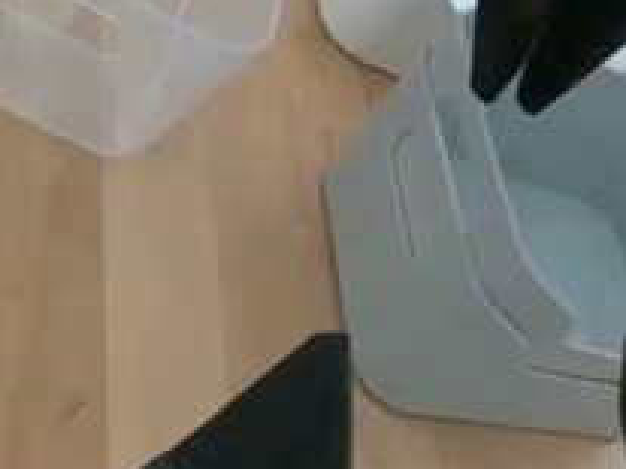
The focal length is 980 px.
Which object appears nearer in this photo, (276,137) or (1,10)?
(1,10)

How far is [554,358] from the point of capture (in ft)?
1.139

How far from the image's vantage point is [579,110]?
1.473 ft

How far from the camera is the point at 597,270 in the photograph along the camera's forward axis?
0.499 metres

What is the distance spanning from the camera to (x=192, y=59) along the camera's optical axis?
0.327 meters

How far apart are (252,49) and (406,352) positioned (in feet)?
0.428

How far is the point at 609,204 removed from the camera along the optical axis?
513 mm

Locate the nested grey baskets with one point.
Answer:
(585,307)

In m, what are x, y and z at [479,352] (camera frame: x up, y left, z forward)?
(-0.043, -0.061, 0.355)

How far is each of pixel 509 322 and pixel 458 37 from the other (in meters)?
0.122

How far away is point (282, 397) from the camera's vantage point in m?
0.087

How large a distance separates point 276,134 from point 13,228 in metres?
0.137

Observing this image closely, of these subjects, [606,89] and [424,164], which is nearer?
[424,164]

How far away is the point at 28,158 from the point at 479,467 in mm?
213

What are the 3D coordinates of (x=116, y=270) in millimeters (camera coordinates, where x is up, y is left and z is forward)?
(-12, 68, 349)

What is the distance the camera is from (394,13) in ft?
1.530

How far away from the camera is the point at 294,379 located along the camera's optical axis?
9.1cm

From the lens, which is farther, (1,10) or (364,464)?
(364,464)
